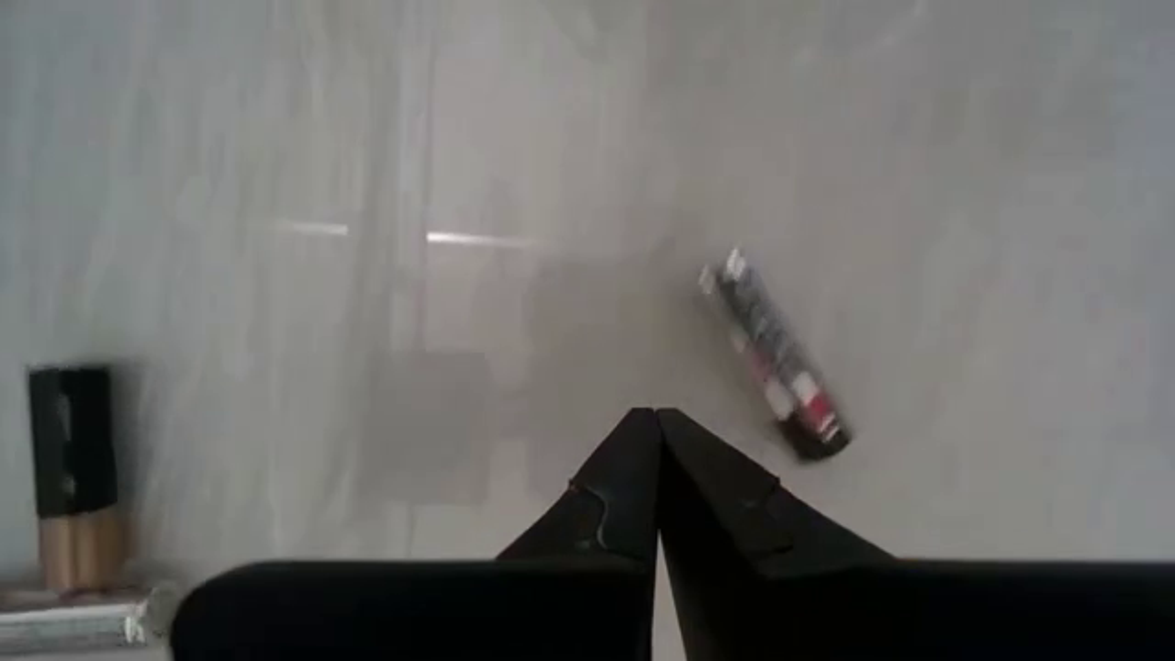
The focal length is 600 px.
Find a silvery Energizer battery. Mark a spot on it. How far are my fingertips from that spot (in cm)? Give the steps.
Where the fingertips would meet: pixel (650, 436), depth ≈ 10.9 cm
Silvery Energizer battery: pixel (814, 423), depth ≈ 12.6 cm
Ahead = object depth - fingertip depth = 12.6 - 10.9 = 1.7 cm
Right of the fingertips ≈ 3.6 cm
Down from the fingertips ≈ 0.0 cm
Total distance = √(ahead² + right² + down²) = √(1.7² + 3.6² + 0.0²) = 4.0 cm
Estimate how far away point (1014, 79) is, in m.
0.133
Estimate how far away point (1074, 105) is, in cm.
13.3
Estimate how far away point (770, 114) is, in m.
0.134
